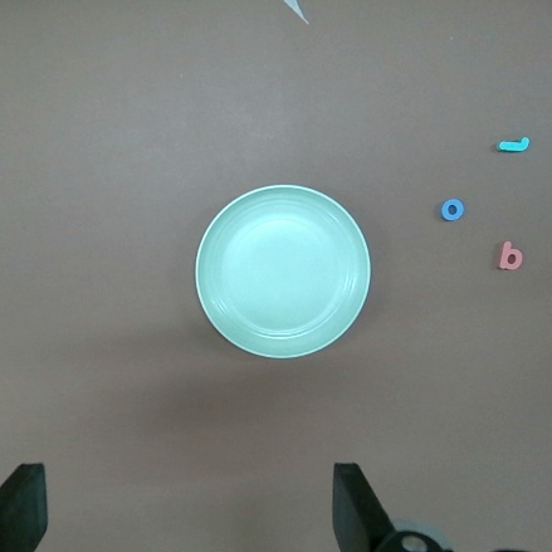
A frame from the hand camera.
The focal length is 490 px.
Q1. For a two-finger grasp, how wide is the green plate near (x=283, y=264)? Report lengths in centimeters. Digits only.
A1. 19.6

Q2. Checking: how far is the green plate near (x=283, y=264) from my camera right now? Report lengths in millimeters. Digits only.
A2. 570

